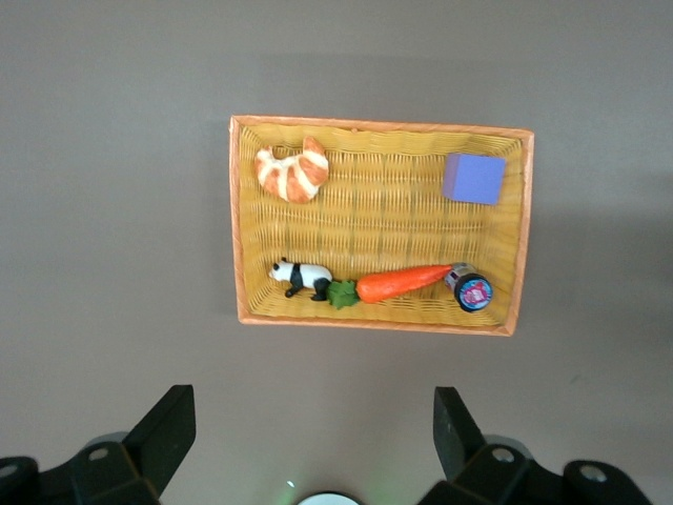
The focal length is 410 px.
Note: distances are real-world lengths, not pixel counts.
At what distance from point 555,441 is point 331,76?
690 millimetres

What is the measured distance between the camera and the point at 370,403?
674 mm

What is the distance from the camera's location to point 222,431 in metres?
0.689

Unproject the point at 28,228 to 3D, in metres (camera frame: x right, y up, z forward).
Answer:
(-0.477, 0.043, 0.620)

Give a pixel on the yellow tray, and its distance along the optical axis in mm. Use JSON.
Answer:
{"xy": [242, 220], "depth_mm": 564}

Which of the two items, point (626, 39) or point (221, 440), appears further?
point (221, 440)

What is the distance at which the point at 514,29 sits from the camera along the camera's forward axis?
0.554 meters

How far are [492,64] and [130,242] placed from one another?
59.1cm

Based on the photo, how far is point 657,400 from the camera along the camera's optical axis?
666mm

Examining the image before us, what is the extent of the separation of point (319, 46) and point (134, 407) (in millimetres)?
643

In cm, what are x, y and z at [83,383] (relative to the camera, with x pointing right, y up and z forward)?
(-42.7, -21.1, 67.3)

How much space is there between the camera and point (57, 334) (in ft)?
2.150

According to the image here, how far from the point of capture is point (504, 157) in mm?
556

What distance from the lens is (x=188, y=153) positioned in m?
0.594

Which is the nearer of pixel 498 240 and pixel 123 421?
pixel 498 240

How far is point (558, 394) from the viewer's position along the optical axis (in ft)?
2.185

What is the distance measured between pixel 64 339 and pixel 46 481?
674 millimetres

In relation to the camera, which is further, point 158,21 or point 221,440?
point 221,440
